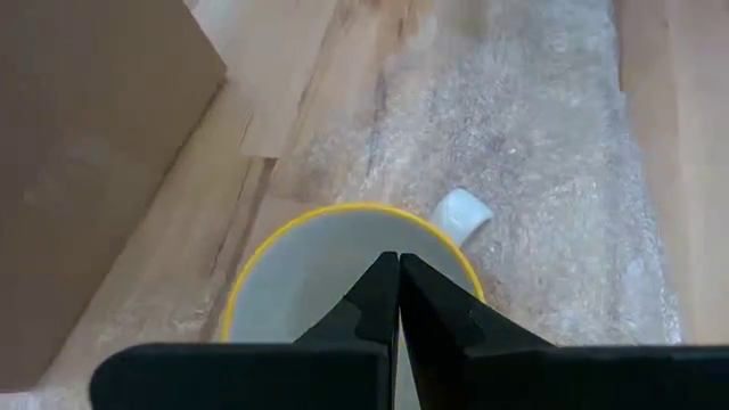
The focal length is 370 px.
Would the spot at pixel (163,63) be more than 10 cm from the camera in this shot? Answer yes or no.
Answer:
Yes
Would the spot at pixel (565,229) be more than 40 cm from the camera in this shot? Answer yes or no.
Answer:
No
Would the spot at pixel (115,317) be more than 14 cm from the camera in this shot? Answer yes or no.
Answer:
Yes
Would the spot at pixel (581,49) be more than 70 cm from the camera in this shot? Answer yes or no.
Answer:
No
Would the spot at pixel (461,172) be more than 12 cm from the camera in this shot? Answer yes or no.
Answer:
Yes
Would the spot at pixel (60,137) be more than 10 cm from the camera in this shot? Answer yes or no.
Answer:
Yes
